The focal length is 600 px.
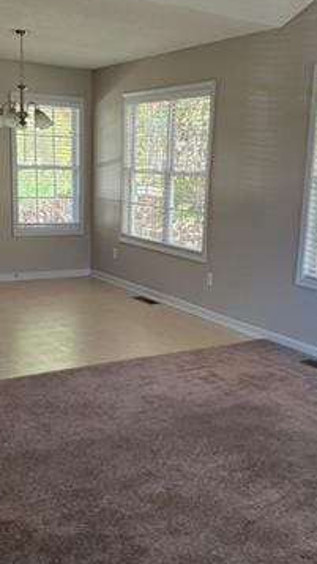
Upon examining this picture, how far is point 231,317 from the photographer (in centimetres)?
543

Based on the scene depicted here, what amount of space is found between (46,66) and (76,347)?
3.88 metres

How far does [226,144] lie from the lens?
5.32 meters

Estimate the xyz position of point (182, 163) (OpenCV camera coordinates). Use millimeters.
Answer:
(233, -1168, 5937)

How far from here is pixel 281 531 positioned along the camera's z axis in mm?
2320

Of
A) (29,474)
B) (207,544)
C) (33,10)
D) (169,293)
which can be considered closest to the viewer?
(207,544)

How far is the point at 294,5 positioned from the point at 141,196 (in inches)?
109

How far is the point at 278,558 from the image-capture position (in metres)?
2.16

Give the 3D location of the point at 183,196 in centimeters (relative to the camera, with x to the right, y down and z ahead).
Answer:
(25, -85, 595)

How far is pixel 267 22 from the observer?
4580 millimetres

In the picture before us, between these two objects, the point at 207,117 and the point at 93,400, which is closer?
the point at 93,400

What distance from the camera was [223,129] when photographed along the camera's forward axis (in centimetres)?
534

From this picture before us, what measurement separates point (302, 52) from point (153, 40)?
1467 mm

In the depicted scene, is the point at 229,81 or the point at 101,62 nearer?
the point at 229,81

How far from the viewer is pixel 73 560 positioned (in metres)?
2.11

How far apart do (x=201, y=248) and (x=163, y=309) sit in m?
0.74

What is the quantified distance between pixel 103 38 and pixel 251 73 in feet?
4.47

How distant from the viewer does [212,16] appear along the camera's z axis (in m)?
4.37

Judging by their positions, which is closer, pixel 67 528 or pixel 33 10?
pixel 67 528

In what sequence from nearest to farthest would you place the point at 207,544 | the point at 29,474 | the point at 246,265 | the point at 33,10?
the point at 207,544 < the point at 29,474 < the point at 33,10 < the point at 246,265

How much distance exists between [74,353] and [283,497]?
225 centimetres

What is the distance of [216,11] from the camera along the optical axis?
14.0 feet

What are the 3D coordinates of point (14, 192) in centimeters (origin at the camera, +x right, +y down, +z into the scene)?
(-166, -103, 702)
